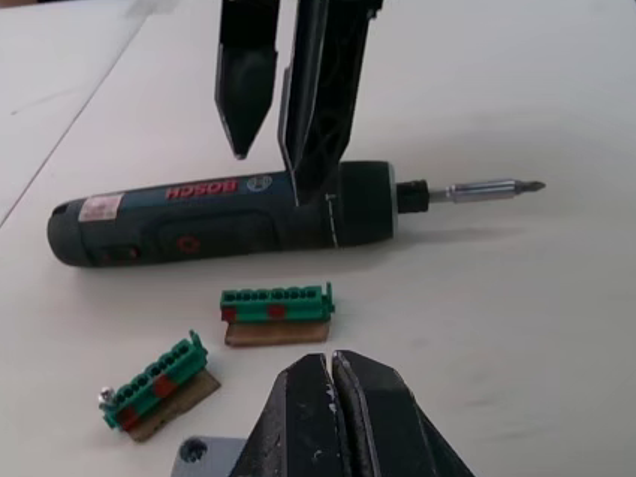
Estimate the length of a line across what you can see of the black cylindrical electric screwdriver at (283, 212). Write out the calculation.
True size ≈ 21.7 cm
Opposite edges: (50, 242), (522, 182)
Size in the image = √((522 - 50)² + (242 - 182)²) = 476 px
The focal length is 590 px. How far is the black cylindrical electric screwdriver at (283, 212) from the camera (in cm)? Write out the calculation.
Depth = focal length · true size / size in the image = 590 · 21.7 / 476 = 26.9 cm
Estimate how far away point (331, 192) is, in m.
0.245
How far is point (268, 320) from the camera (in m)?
0.235
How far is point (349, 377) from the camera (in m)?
0.082
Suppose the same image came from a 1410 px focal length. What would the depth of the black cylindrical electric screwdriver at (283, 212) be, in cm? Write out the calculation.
Depth = focal length · true size / size in the image = 1410 · 21.7 / 476 = 64.3 cm
